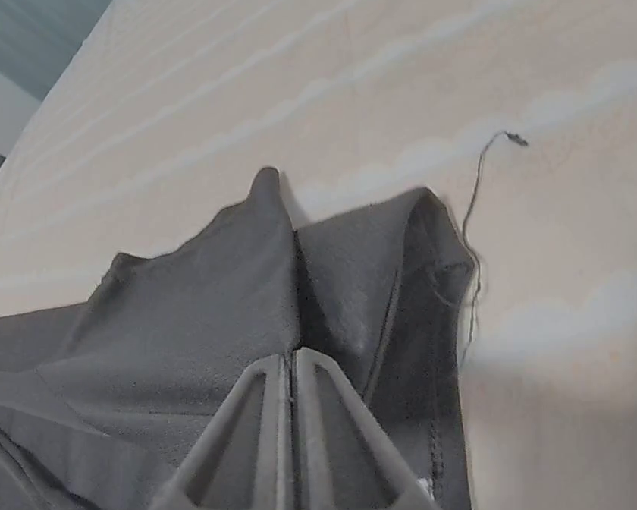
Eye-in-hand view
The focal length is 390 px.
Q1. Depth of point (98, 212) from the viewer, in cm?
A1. About 33.0 cm

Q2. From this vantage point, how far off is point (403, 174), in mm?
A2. About 167 mm

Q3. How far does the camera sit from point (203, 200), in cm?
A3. About 24.2 cm

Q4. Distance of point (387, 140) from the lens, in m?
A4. About 0.178 m

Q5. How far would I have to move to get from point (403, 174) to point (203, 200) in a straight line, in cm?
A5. About 13.3 cm

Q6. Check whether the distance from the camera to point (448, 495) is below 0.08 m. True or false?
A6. False

